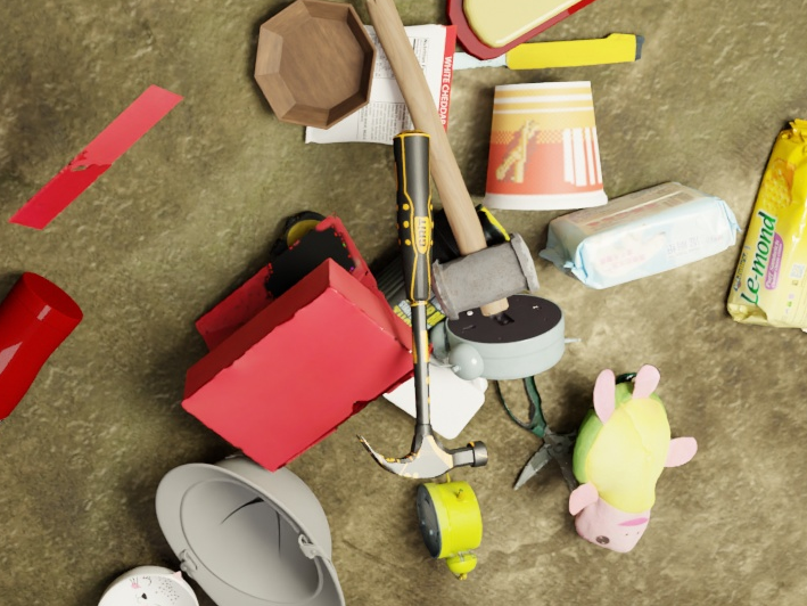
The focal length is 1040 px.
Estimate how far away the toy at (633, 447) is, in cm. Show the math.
Opposite edges: (655, 366), (595, 545)
Actual span ~ 20.9 cm
Span in pixels = sqrt((655 - 595)**2 + (545 - 366)**2) = 189 px
Distance = focal length * actual span / span in pixels = 1040 * 20.9 / 189 = 115.0 cm
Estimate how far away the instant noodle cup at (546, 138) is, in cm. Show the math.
Opposite edges: (543, 82), (543, 211)
Actual span ~ 13.1 cm
Span in pixels = 211 - 82 = 129 px
Distance = focal length * actual span / span in pixels = 1040 * 13.1 / 129 = 105.6 cm
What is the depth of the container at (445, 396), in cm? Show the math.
Opposite edges: (396, 386), (462, 431)
Actual span ~ 8.7 cm
Span in pixels = sqrt((462 - 396)**2 + (431 - 386)**2) = 80 px
Distance = focal length * actual span / span in pixels = 1040 * 8.7 / 80 = 113.1 cm
